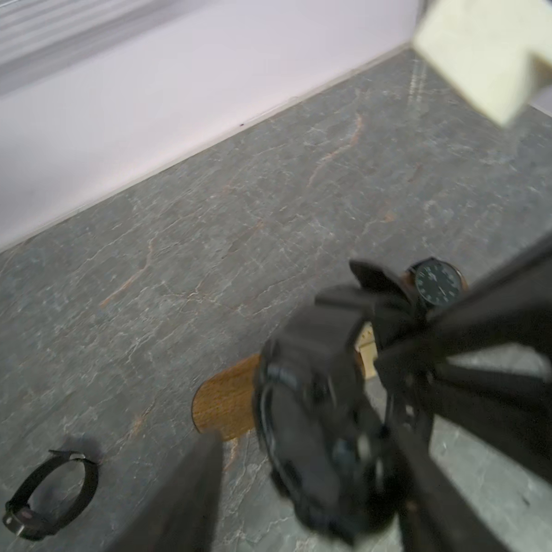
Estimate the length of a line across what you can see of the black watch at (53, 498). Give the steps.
Real span ≈ 6.2 cm
Endpoints: (28, 476), (76, 517)
Apparent span = √((76 − 28)² + (517 − 476)²) = 63 px
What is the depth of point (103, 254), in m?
0.461
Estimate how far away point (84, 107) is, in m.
0.460
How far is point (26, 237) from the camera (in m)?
0.503
